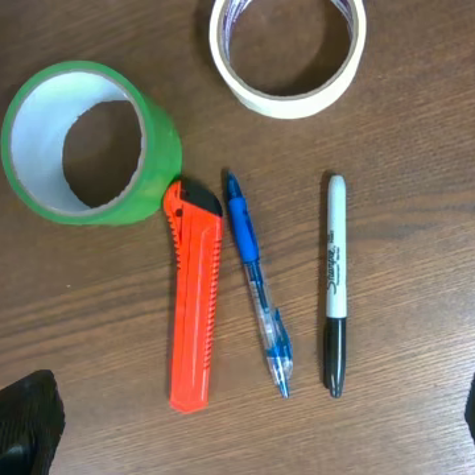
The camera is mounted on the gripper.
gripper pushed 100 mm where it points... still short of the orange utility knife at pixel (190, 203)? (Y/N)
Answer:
Y
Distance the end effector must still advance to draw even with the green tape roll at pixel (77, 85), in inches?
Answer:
That'd be 7.5 in.
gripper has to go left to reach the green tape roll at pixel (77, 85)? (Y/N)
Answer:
Y
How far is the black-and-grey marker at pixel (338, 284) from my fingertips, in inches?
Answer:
Around 6.7 in, I'd say.
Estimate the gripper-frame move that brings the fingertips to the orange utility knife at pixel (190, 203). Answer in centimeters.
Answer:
Move 4.9 cm to the left, 2.0 cm down and 17.6 cm forward.
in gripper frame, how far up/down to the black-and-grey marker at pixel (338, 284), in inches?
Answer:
Move 2.5 in down.
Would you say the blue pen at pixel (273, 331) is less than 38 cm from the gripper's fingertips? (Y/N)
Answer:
Y
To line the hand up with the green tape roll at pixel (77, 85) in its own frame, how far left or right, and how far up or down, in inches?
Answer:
The in-plane displacement from the gripper axis to the green tape roll at pixel (77, 85) amounts to 4.5 in to the left and 1.9 in up.
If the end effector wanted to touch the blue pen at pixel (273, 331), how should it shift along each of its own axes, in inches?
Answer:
Measured from the fingertips in gripper coordinates, the blue pen at pixel (273, 331) lies 0.1 in to the right, 3.7 in down and 5.8 in forward.
